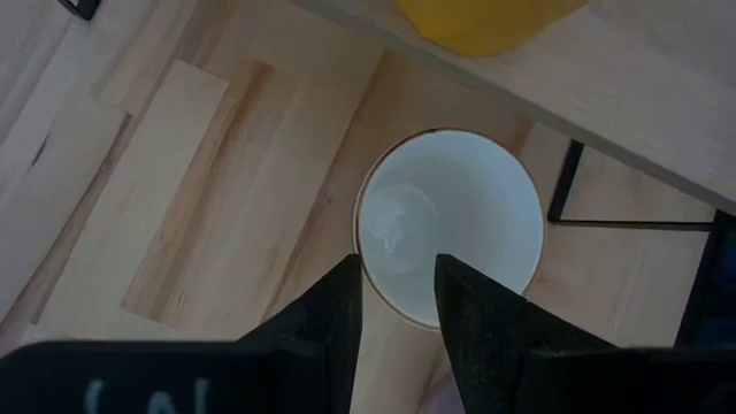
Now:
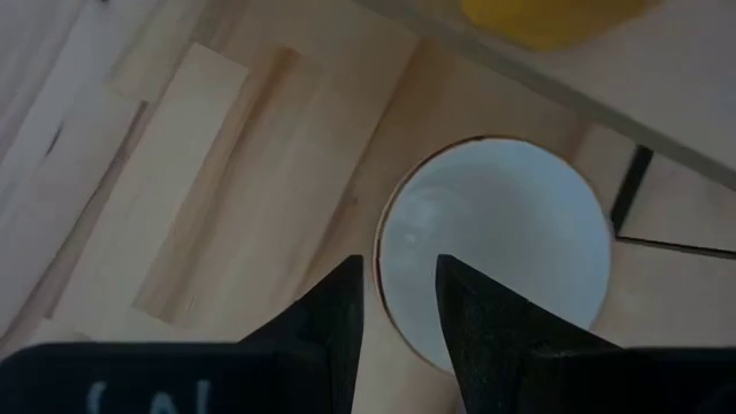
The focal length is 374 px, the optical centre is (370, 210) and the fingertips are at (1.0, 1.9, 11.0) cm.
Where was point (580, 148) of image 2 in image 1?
[524, 143]
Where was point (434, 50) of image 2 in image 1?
[395, 61]
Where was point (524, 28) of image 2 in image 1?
[463, 42]
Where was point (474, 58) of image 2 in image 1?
[427, 64]
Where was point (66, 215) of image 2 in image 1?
[53, 221]
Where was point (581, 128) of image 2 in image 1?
[524, 126]
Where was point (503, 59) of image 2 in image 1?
[449, 65]
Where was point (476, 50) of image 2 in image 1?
[427, 58]
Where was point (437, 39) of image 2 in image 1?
[395, 51]
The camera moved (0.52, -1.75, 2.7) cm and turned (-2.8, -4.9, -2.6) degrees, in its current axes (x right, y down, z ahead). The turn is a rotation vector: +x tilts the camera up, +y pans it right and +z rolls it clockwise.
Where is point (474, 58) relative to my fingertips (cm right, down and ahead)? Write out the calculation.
Same point in image 1: (427, 64)
Lens distortion: small
With the camera's turn undone = (427, 64) rotated by (2.8, 4.9, 2.6) degrees = (469, 43)
Shift in y = 43 − 58 = -15 px
Pixels from centre = 43 − 210 = -167 px
Depth = (focal length × move down − pixels from centre × move ahead) / shift = (374 × (-1.75) − (-167) × 2.7) / (-15) = (-654.5 − (-450.9)) / (-15) = -203.6 / (-15) = 13.6 cm
Right of the camera = (x − centre x) × depth / focal length = (474 − 370) × 13.6 / 374 = 3.8 cm
Down from the camera = (y − centre y) × depth / focal length = (58 − 210) × 13.6 / 374 = -5.5 cm
Offset = (right, down, depth) − fingertips = (3.8, -5.5, 13.6) − (1.0, 1.9, 11.0) = (2.8, -7.4, 2.6) cm
Between the fingers? no
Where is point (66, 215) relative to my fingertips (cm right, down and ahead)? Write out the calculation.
Same point in image 1: (53, 221)
Lens distortion: small
With the camera's turn undone = (53, 221) rotated by (2.8, 4.9, 2.6) degrees = (104, 190)
Shift in x = 104 − 66 = 38 px
Pixels from centre = 104 − 370 = -266 px
Depth = (focal length × move right − pixels from centre × move ahead) / shift = (374 × 0.52 − (-266) × 2.7) / 38 = (194.48 − (-718.2)) / 38 = 912.68 / 38 = 24.0 cm
Right of the camera ≈ -19.9 cm
Down from the camera ≈ 0.3 cm
Offset = (right, down, depth) − fingertips = (-19.9, 0.3, 24.0) − (1.0, 1.9, 11.0) = (-20.9, -1.6, 13.0) cm
Between the fingers? no
